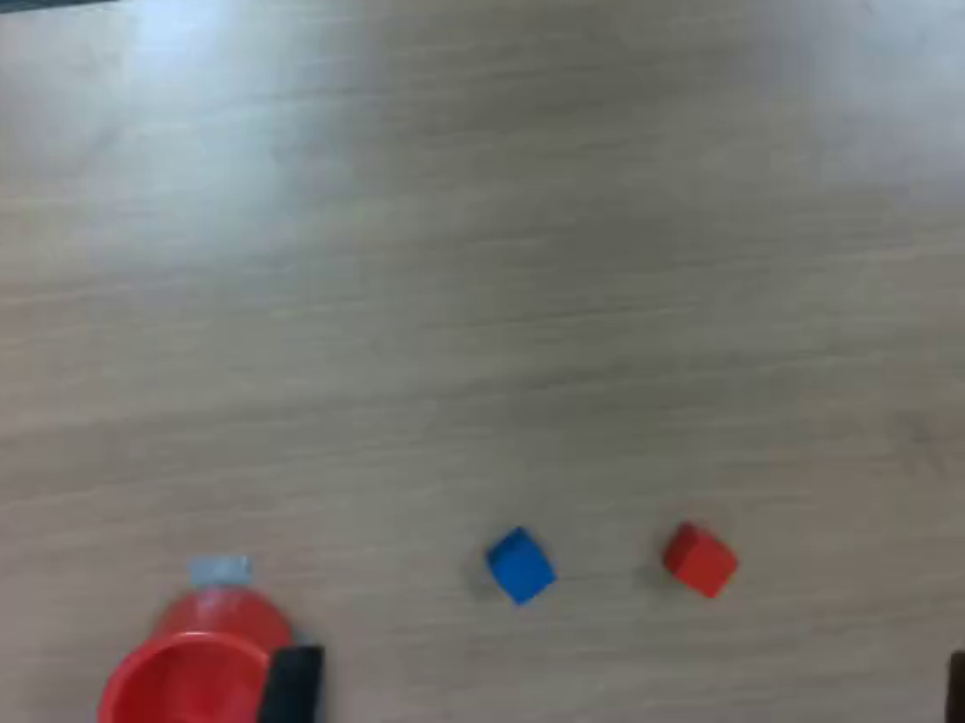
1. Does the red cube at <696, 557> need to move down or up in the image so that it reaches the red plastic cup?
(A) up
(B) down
B
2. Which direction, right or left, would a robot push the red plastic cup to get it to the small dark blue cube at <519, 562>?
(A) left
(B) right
B
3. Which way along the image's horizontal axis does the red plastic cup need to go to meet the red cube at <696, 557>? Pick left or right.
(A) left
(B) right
B
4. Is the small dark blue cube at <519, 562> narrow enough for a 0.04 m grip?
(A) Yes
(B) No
A
